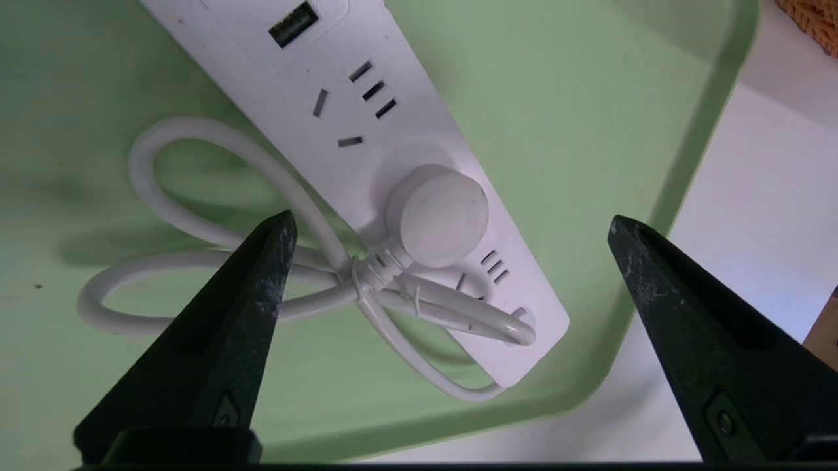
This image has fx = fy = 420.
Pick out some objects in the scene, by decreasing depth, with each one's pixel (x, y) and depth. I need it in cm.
green tray: [580, 114], 20.2 cm
white power strip: [336, 86], 11.5 cm

